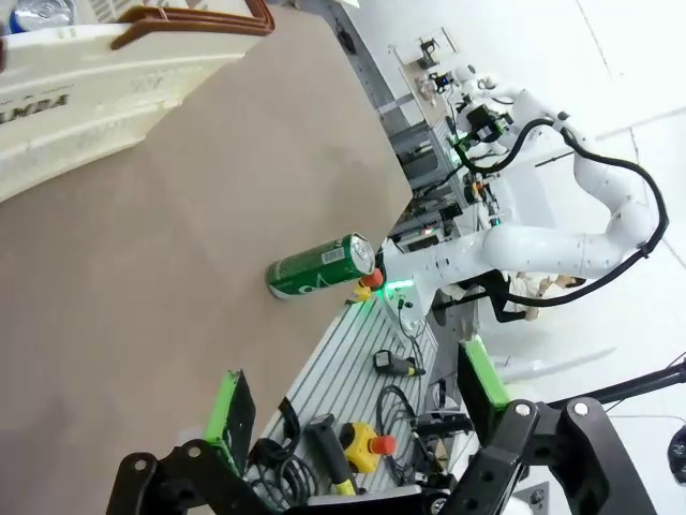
Along the camera's viewing axis, point x=235, y=209 is 18.9 inches out.
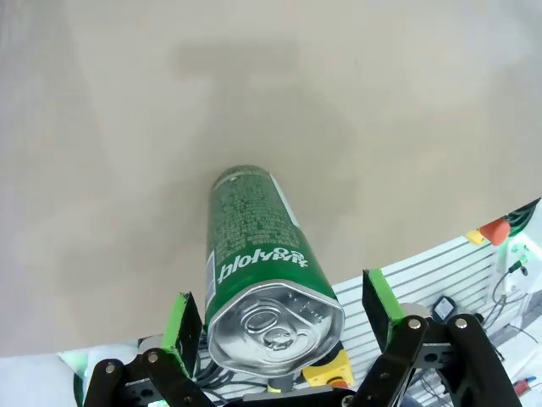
Along the camera's viewing axis, point x=93, y=309 is 9.6 inches out.
